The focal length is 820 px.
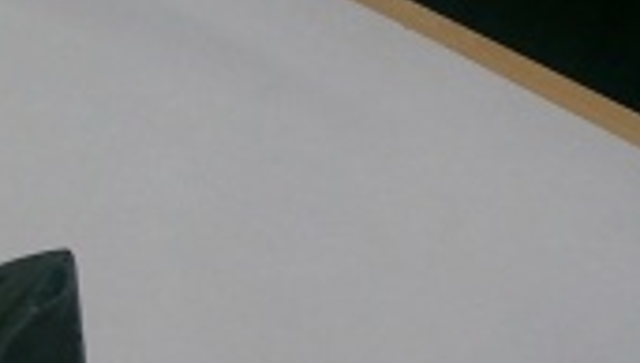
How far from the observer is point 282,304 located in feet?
0.836

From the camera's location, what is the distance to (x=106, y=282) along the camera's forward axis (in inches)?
9.62

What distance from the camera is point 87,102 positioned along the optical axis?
12.80 inches

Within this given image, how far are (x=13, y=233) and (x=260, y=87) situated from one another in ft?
0.487

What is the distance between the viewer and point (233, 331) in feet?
0.788

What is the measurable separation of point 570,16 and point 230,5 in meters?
1.581

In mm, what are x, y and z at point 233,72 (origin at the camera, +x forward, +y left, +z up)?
(379, 39, 49)

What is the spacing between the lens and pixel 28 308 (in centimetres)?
8.2

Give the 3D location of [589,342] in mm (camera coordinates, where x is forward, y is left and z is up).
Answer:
(277, -94, -56)

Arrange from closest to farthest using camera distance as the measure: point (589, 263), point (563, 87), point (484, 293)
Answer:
point (484, 293)
point (589, 263)
point (563, 87)

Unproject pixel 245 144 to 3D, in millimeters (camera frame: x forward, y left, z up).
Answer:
(330, 30, 14)

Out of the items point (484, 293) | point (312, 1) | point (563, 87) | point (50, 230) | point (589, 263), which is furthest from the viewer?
point (563, 87)

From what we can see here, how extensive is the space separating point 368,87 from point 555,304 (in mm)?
153

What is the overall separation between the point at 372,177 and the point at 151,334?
130 mm

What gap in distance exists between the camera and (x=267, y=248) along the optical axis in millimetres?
277

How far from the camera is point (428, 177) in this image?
1.126 feet

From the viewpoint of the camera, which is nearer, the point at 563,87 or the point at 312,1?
the point at 312,1

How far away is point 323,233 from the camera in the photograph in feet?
0.956

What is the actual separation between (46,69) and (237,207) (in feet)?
0.360

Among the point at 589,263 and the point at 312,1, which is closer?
the point at 589,263

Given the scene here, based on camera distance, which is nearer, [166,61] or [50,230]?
[50,230]

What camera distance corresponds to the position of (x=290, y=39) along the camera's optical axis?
1.392 ft

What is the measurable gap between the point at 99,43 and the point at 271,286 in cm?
16.5
